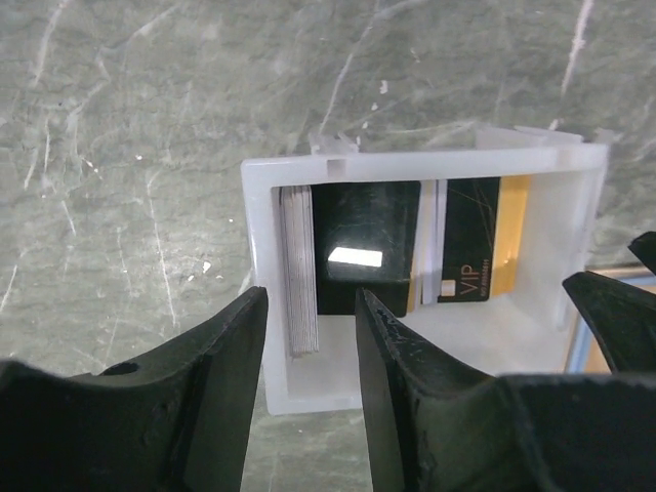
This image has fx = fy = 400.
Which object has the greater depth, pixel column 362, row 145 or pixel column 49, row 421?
Pixel column 362, row 145.
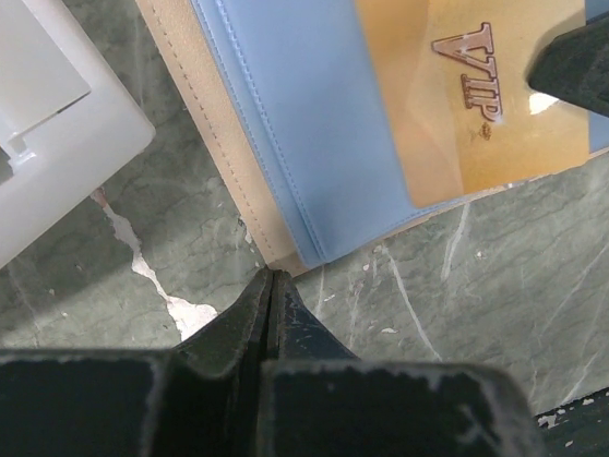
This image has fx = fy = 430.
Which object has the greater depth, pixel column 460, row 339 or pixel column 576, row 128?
Pixel column 460, row 339.
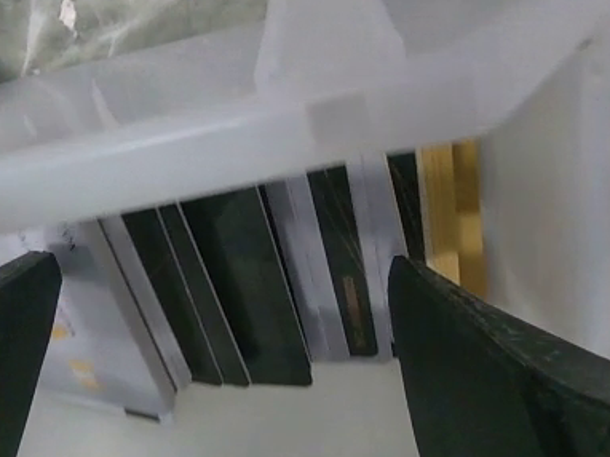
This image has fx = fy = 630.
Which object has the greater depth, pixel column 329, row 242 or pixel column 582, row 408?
Pixel column 329, row 242.
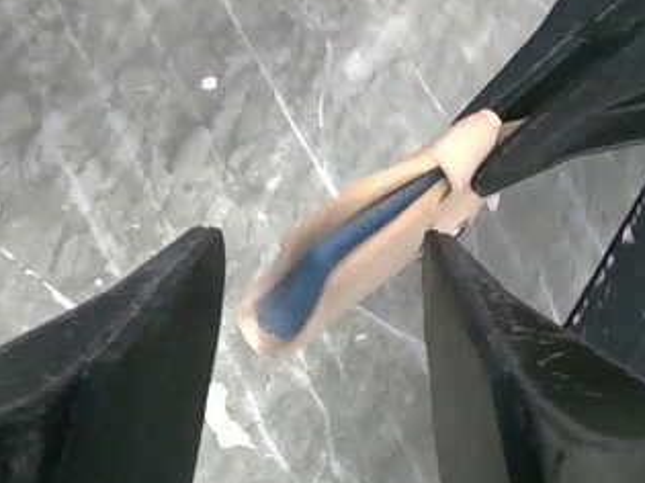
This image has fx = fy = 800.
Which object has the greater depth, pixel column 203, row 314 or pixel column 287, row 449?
Pixel column 287, row 449.
